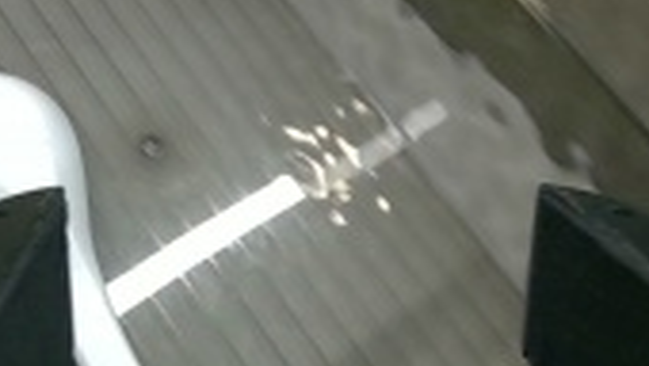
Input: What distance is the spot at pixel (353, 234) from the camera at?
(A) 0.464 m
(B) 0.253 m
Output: B
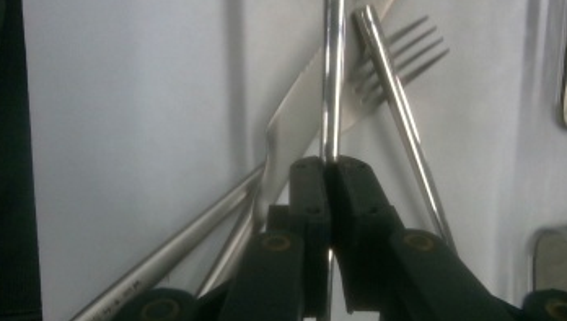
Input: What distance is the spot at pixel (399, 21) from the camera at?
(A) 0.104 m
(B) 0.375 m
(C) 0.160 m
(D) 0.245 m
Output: C
